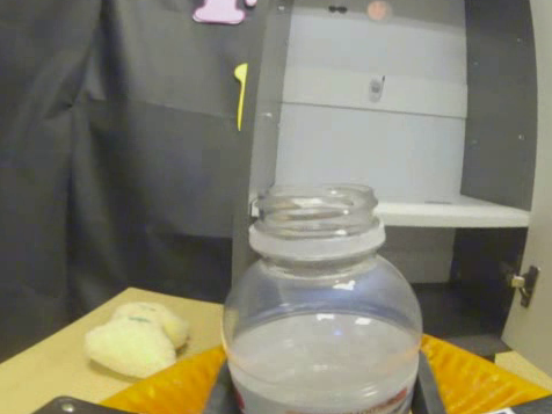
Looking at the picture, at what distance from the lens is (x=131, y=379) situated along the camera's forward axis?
521 mm

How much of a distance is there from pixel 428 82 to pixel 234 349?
70.9 centimetres

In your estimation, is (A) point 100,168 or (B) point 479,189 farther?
(A) point 100,168

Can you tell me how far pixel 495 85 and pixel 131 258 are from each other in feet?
3.73

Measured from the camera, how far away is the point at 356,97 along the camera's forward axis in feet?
2.21

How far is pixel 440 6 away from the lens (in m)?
0.62

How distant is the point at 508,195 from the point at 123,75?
3.623 ft

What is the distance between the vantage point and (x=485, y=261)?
536 millimetres

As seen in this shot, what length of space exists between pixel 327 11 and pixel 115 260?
1.05 meters

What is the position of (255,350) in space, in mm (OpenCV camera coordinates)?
(-7, 49, 104)

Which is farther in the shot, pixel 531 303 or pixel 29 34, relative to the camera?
pixel 29 34

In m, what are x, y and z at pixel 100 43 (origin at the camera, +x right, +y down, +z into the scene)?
(-0.621, -0.596, 1.050)

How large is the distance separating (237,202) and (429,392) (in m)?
0.34

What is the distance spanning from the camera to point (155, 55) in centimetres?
108.7

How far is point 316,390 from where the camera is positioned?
95 millimetres

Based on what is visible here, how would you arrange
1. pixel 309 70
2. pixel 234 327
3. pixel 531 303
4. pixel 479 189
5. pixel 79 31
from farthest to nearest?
pixel 79 31
pixel 309 70
pixel 479 189
pixel 531 303
pixel 234 327

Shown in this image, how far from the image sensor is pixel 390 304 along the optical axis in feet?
0.34

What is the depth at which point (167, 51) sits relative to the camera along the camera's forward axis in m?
1.10

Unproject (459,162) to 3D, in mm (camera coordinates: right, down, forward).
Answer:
(366, -90, 672)

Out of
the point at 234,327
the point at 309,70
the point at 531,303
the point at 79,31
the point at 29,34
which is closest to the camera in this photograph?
the point at 234,327

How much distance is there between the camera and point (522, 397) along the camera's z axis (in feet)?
0.27

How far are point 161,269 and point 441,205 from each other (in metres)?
0.92

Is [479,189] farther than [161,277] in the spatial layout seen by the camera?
No
